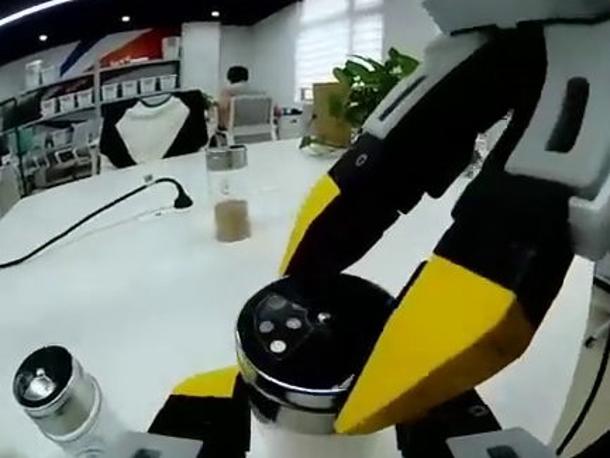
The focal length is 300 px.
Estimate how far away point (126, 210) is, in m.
0.488
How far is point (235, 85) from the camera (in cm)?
245.3
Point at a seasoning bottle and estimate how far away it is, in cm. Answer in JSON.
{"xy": [226, 162], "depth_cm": 34.3}
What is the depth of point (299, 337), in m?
0.086
